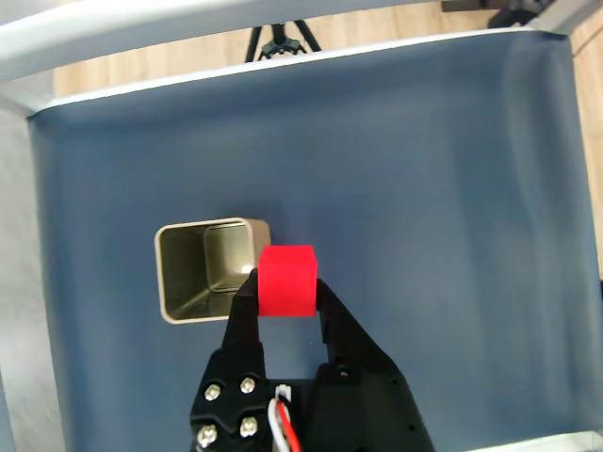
the spot at pixel <516, 232> further than 7 inches from cam
Answer: yes
Distance of the spot at pixel <150, 418> from the lens?
Answer: From the lens, the spot at pixel <150, 418> is about 9.7 inches away.
How long would a straight line from the spot at pixel <437, 296> to the spot at pixel <150, 418> be?
Answer: A straight line from the spot at pixel <437, 296> to the spot at pixel <150, 418> would be 12.9 inches long.
Measure how far the spot at pixel <111, 116> and the spot at pixel <278, 184> are from each other.
Answer: Going straight from the spot at pixel <111, 116> to the spot at pixel <278, 184> covers 7.1 inches.
Can you tell how far the spot at pixel <111, 116> is from the camera?
Answer: The distance between the lens and the spot at pixel <111, 116> is 9.1 inches.
Estimate the distance from the camera to the spot at pixel <437, 296>.
Answer: In camera coordinates, the spot at pixel <437, 296> has a depth of 9.3 inches.
Tell me the distance from the camera to the spot at pixel <278, 184>.
Answer: The spot at pixel <278, 184> is at a depth of 9.5 inches.
